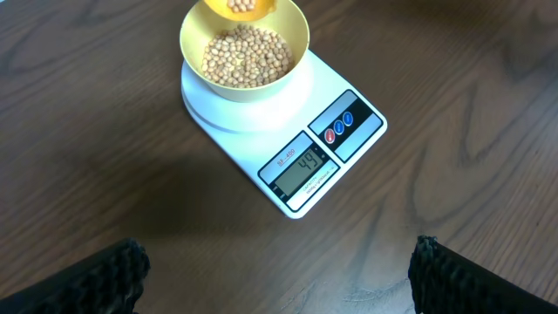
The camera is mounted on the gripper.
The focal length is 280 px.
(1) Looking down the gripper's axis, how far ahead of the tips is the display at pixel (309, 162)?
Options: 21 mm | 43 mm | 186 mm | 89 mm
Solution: 186 mm
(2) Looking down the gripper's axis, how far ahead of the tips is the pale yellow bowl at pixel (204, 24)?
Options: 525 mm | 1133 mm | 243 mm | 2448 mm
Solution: 243 mm
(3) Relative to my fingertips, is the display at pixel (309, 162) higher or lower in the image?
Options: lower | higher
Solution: higher
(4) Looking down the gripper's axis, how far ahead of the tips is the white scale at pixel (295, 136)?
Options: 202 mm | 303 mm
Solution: 202 mm
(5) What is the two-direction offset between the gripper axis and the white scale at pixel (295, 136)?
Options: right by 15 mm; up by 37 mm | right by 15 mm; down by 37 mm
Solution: right by 15 mm; down by 37 mm
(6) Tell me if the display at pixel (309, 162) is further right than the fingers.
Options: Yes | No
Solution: Yes
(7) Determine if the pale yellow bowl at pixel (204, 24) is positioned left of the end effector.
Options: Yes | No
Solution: Yes
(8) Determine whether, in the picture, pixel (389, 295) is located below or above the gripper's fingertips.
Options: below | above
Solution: below
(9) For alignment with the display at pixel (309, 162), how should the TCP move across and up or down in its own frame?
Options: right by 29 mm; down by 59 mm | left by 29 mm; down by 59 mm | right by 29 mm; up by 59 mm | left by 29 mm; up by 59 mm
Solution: right by 29 mm; down by 59 mm
